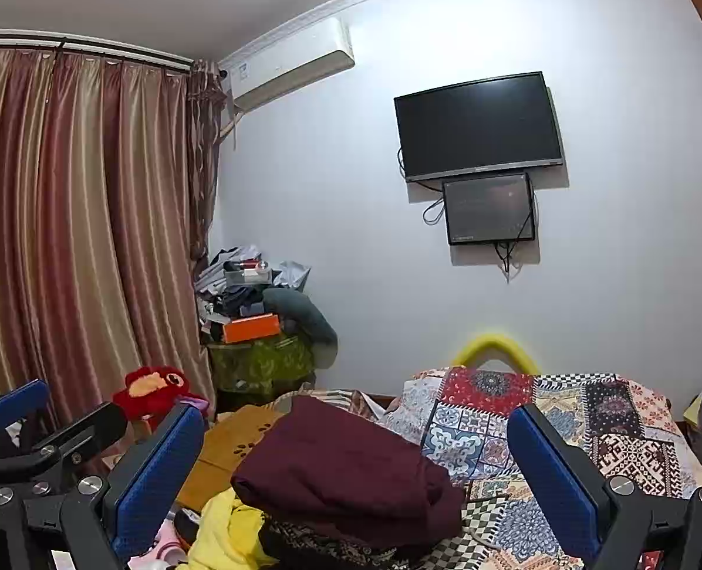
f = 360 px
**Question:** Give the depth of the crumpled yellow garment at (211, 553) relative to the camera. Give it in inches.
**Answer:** The crumpled yellow garment at (211, 553) sits about 17.7 inches away.

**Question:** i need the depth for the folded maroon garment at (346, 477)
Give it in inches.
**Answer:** I'd say 15.9 inches.

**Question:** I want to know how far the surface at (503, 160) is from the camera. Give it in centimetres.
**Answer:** Close to 136.0 centimetres.

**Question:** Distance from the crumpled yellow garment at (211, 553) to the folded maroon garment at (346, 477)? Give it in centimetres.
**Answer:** Approximately 31.3 centimetres.

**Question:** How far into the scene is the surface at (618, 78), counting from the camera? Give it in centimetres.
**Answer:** It's 107.1 centimetres away.

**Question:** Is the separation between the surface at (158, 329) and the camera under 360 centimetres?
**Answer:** Yes

